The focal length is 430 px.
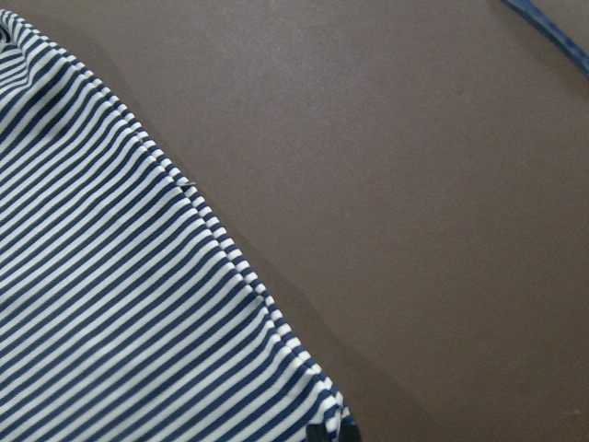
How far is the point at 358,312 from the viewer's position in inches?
6.68

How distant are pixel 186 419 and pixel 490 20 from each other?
209 mm

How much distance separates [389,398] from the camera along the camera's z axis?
0.529ft

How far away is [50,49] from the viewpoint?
8.03 inches

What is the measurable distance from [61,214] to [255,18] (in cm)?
13.0

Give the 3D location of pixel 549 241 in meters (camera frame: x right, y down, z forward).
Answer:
(0.097, 0.008, 0.162)

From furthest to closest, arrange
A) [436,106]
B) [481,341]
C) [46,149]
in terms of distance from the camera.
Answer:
[46,149] > [436,106] > [481,341]

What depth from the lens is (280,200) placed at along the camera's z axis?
185mm

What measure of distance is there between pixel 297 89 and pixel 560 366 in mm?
152

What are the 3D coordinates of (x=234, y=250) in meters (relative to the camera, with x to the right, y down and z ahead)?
(-0.026, 0.013, 0.180)

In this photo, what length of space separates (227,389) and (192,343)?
0.023 meters

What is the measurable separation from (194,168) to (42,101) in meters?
0.083

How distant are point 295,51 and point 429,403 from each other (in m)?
0.160

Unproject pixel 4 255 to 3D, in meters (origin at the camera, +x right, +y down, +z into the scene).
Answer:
(-0.136, 0.017, 0.199)

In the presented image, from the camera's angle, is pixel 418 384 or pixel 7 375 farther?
pixel 7 375

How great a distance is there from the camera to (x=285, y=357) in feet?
0.537

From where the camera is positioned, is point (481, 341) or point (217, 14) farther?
point (217, 14)

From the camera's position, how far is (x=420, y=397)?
15.9 cm

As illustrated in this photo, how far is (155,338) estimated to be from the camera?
0.178m

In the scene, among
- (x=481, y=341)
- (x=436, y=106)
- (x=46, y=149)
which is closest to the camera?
(x=481, y=341)

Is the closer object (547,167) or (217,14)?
(547,167)

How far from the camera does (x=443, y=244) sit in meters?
0.169

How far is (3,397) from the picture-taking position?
18.5cm
